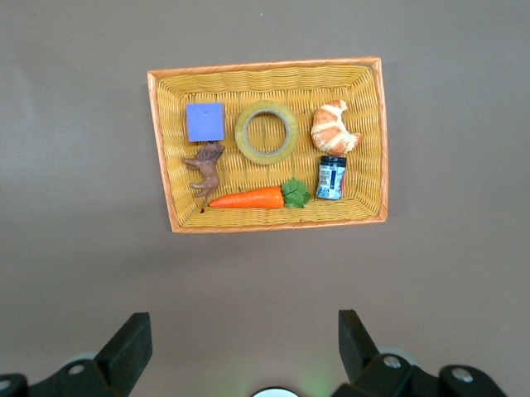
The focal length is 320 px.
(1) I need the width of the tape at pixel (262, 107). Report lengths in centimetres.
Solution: 11.2
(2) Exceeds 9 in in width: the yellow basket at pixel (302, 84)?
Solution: yes
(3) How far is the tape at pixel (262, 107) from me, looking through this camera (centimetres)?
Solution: 56.6
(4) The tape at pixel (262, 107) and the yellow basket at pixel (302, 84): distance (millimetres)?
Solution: 83
